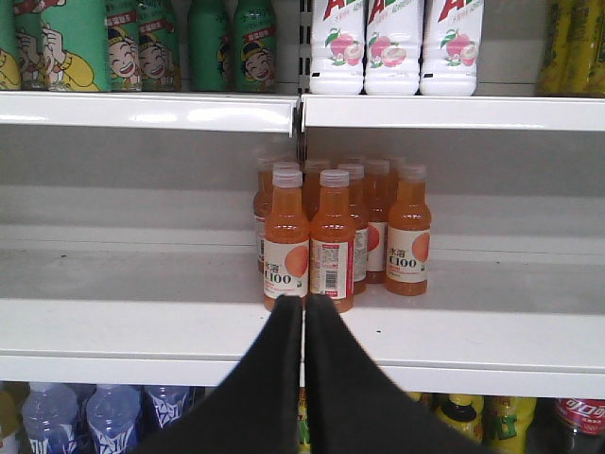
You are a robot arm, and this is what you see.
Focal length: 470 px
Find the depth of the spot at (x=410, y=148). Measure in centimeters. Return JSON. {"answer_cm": 81.6}
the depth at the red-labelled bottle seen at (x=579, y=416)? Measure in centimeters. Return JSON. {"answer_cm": 70.1}
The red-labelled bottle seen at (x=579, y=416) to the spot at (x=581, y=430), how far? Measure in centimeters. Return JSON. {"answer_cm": 2.4}
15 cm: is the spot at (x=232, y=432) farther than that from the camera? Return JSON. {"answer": false}
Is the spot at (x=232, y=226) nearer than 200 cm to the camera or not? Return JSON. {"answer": true}
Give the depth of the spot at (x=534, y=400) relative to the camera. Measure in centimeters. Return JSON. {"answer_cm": 70.7}
